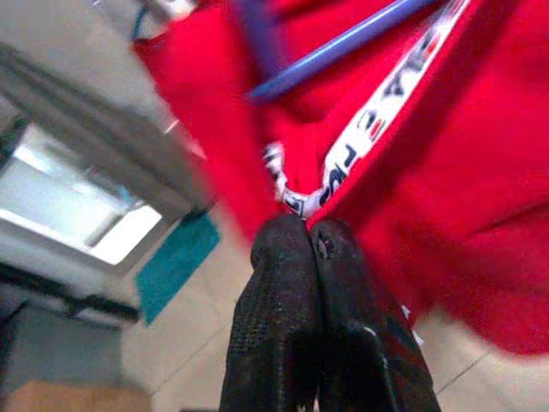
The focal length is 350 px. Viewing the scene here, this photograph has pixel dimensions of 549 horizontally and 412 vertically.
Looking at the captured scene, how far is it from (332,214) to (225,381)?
0.053m

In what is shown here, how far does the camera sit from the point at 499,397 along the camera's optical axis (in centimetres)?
77.3

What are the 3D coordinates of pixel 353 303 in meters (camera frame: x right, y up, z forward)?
(0.014, -0.017, 0.062)

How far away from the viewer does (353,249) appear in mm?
75

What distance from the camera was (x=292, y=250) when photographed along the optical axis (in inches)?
2.90

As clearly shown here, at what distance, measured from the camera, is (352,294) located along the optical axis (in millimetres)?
64

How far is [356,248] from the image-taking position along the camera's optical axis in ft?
0.248

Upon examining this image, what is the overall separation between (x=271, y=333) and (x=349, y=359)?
0.046 ft

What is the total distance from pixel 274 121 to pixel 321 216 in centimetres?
4.7

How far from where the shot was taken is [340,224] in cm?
8.3

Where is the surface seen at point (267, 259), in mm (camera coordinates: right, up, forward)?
(-2, -11, 72)

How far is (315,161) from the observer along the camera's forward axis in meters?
0.123

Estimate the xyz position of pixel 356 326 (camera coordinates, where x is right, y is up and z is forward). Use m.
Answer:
(0.013, -0.020, 0.058)

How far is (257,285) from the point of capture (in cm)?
6.7

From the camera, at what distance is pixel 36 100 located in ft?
3.275
